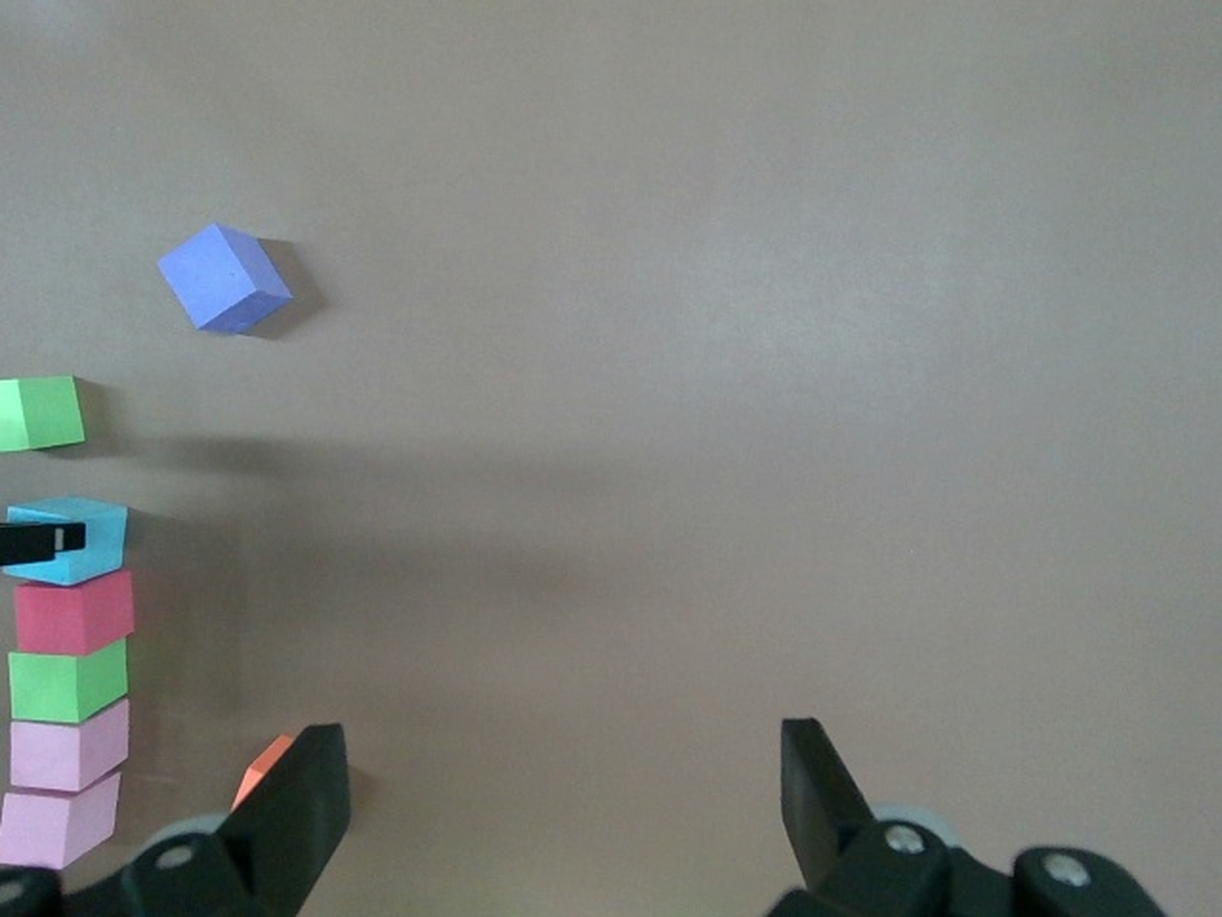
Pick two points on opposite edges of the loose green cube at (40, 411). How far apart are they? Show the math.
Actual size ≈ 6.1 cm
Endpoints: (39, 377), (43, 449)
Apparent size = √((43 − 39)² + (449 − 377)²) = 72 px
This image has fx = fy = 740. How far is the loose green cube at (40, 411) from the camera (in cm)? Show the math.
Distance from the camera = focal length × actual size / apparent size = 740 × 6.1 / 72 = 62.7 cm
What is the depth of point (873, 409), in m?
0.616
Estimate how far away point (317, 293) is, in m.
0.637
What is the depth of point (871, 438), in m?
0.619
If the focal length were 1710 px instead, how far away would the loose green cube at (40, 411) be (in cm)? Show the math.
Distance from the camera = focal length × actual size / apparent size = 1710 × 6.1 / 72 = 144.9 cm
